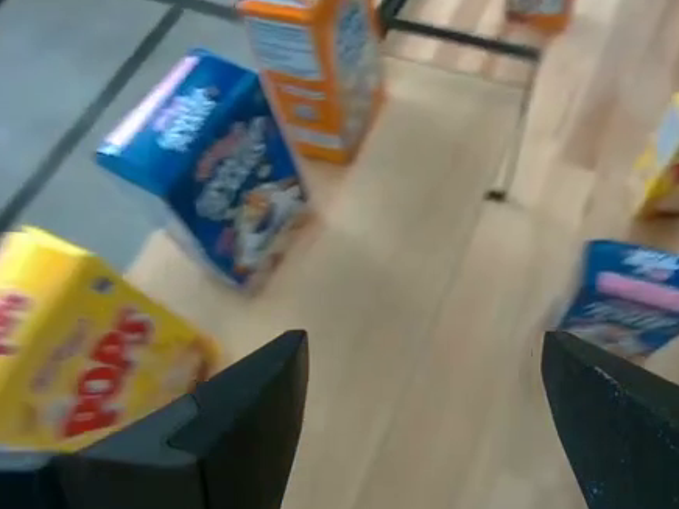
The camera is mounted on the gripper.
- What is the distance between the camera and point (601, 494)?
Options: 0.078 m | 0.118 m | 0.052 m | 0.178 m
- 0.078 m
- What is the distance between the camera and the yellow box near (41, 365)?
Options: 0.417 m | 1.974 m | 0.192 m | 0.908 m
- 0.192 m
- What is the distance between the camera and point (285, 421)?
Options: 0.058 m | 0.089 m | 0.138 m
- 0.089 m
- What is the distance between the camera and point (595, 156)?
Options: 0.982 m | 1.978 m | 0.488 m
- 0.488 m
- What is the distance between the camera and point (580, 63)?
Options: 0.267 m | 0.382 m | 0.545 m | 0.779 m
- 0.545 m
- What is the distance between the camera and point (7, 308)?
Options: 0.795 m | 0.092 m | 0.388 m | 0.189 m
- 0.189 m
